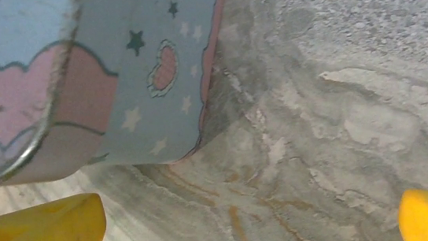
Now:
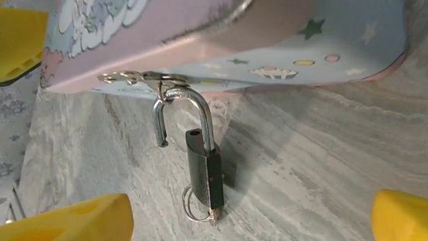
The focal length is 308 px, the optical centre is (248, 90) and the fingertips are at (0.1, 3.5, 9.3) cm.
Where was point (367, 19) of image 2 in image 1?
[157, 138]
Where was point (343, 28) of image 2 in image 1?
[129, 153]
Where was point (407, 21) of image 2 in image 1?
[203, 118]
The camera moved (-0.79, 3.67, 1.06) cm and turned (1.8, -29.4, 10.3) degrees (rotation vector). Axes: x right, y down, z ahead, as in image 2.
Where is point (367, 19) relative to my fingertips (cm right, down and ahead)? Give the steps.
In image 1: (157, 138)
Lens distortion: small
Without the rotation = (157, 138) rotated by (-1.8, 29.4, -10.3) degrees = (329, 149)
Shift in y = 149 − 19 = 130 px
Pixels from centre = 149 − 90 = 59 px
Depth = (focal length × move down − pixels from centre × move ahead) / shift = (308 × 3.67 − 59 × 1.06) / 130 = (1130.36 − 62.54) / 130 = 1067.82 / 130 = 8.2 cm
Right of the camera = (x − centre x) × depth / focal length = (367 − 248) × 8.2 / 308 = 3.2 cm
Down from the camera = (y − centre y) × depth / focal length = (19 − 90) × 8.2 / 308 = -1.9 cm
Offset = (right, down, depth) − fingertips = (3.2, -1.9, 8.2) − (0.1, 3.5, 9.3) = (3.1, -5.4, -1.1) cm
Between the fingers? no
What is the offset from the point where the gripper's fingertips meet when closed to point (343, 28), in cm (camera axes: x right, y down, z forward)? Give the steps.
In image 1: (129, 153)
Lens distortion: small
Without the rotation = (129, 153) rotated by (-1.8, 29.4, -10.3) degrees = (305, 165)
Shift in y = 165 − 28 = 137 px
Pixels from centre = 165 − 90 = 75 px
Depth = (focal length × move down − pixels from centre × move ahead) / shift = (308 × 3.67 − 75 × 1.06) / 137 = (1130.36 − 79.5) / 137 = 1050.86 / 137 = 7.7 cm
Right of the camera = (x − centre x) × depth / focal length = (343 − 248) × 7.7 / 308 = 2.4 cm
Down from the camera = (y − centre y) × depth / focal length = (28 − 90) × 7.7 / 308 = -1.6 cm
Offset = (right, down, depth) − fingertips = (2.4, -1.6, 7.7) − (0.1, 3.5, 9.3) = (2.3, -5.1, -1.6) cm
Between the fingers? no
